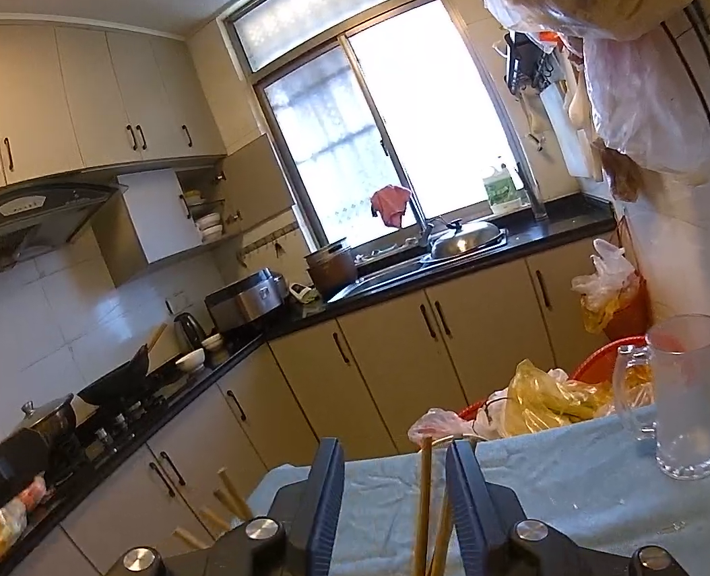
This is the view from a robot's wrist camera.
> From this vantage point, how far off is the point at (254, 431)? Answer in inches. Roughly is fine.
It's about 58 inches away.
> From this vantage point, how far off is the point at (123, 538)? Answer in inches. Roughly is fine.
It's about 33 inches away.
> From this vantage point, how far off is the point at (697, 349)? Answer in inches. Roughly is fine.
It's about 10 inches away.
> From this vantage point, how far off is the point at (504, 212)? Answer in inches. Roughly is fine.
It's about 70 inches away.
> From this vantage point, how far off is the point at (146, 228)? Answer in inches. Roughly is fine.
It's about 63 inches away.
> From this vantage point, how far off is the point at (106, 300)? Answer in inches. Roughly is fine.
It's about 64 inches away.
